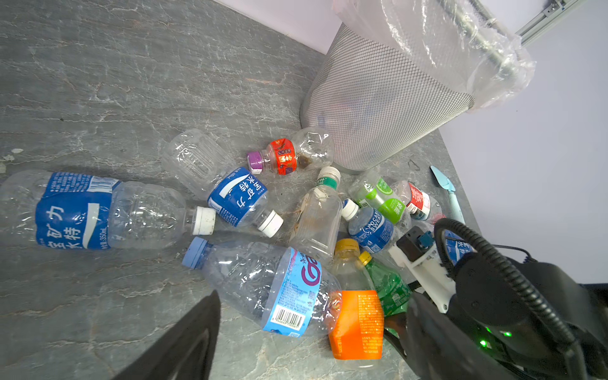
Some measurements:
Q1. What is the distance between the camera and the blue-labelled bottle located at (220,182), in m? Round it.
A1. 0.26

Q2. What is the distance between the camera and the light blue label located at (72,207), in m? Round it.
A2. 0.19

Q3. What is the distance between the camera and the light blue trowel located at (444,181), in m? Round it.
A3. 0.61

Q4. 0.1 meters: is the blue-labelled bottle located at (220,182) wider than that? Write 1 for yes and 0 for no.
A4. 0

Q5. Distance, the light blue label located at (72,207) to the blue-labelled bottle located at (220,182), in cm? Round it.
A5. 13

